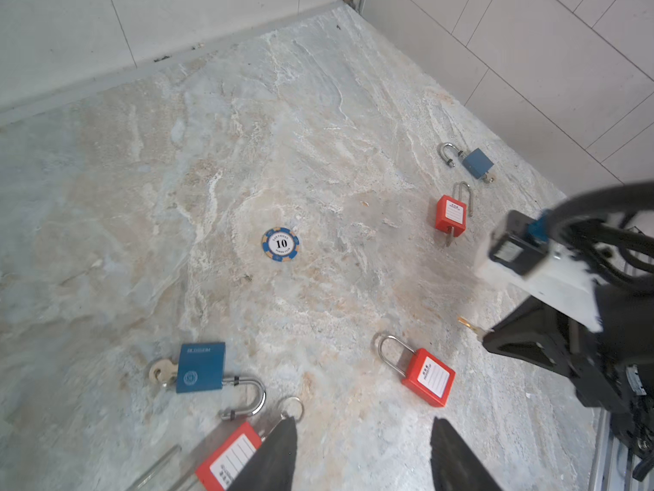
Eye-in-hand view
Which way across the photo must the blue poker chip be dragged so that it reaches the small lock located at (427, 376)? Answer right or left.
=> Right.
Compared to the blue poker chip, is the small lock down or up on screen?
=> Down.
From what you can see, is the blue poker chip narrow enough to fit between fingers opened to 2 cm?
=> No.
